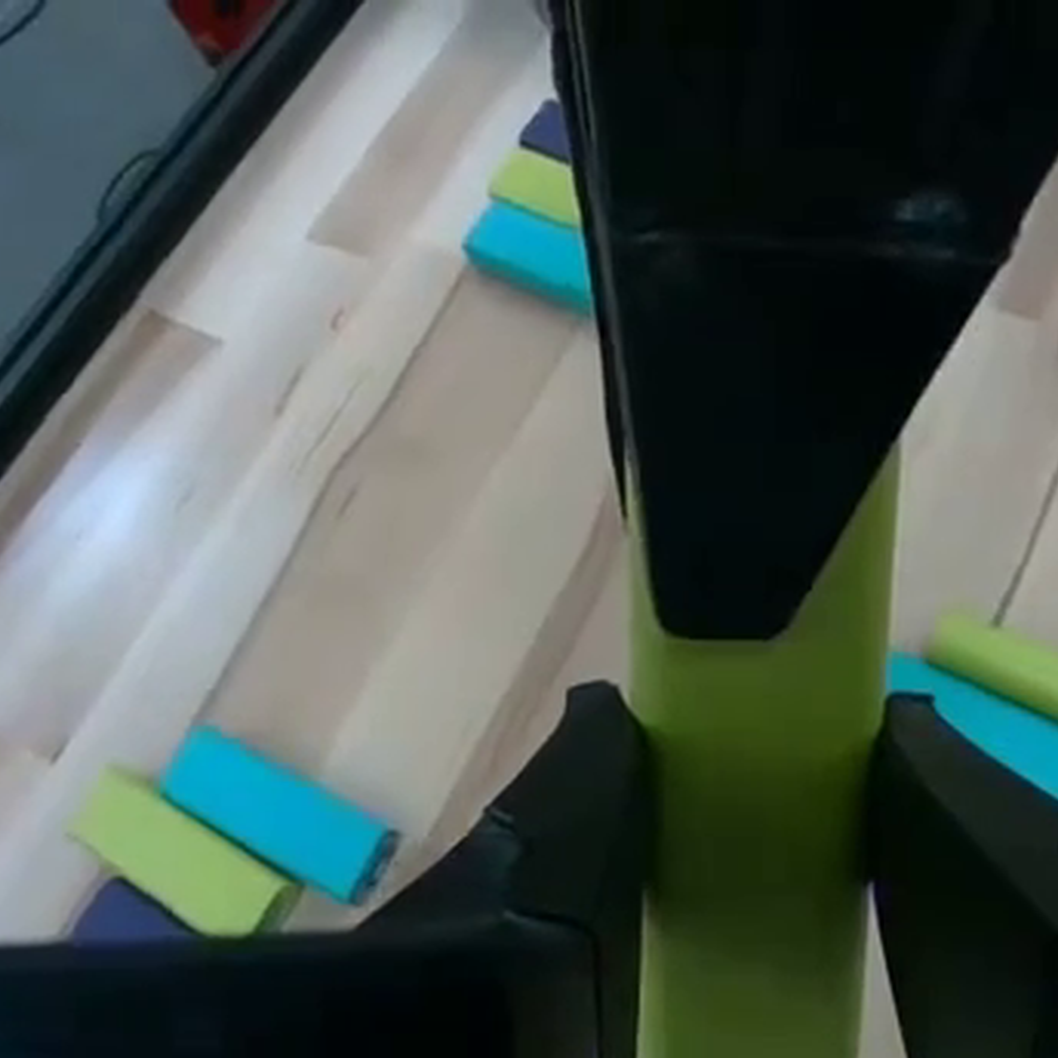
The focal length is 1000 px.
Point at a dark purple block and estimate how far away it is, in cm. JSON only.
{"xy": [536, 133], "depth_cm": 38.9}
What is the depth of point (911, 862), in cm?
8.4
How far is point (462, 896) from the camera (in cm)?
6.3
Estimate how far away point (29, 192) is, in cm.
169.5
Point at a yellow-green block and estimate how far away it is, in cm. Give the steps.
Position in the image: (167, 856)
Opposite edges: (155, 898), (204, 827)
Size in pixels = √((204 − 155)² + (898 − 827)²) = 86 px
Actual size ≈ 2.4 cm
Depth = focal length × actual size ÷ size in pixels = 1000 × 2.4 ÷ 86 = 27.9 cm
